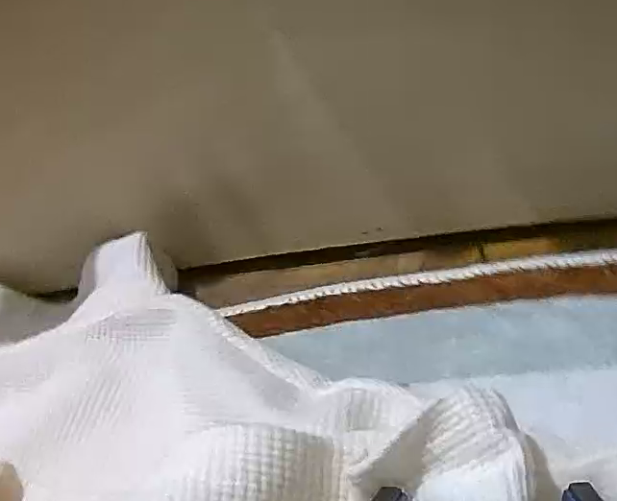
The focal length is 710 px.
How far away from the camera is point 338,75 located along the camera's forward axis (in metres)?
0.26

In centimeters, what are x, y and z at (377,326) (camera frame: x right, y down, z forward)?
(2.4, 2.6, 24.9)

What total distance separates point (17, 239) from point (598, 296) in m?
0.28

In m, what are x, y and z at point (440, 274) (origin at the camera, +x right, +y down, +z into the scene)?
(0.049, 0.009, 0.263)

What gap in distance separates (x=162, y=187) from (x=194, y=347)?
9.4 cm

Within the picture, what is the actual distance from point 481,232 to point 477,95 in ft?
0.19

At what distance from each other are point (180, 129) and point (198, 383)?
4.46 inches

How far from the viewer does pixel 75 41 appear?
282 millimetres

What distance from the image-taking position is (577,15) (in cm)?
22.1

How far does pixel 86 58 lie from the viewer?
0.936 feet

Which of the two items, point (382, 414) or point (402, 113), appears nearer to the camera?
point (382, 414)

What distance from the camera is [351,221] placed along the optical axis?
293 millimetres

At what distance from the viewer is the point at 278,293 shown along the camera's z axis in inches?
11.48

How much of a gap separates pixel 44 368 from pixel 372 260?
5.46 inches

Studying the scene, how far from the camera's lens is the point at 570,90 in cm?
23.6

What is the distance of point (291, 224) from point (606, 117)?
0.13 m

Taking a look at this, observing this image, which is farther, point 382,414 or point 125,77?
point 125,77

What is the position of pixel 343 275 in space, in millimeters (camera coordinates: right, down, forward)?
(14, 10, 285)

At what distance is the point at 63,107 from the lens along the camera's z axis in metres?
0.30

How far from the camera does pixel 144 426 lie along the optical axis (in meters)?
0.22
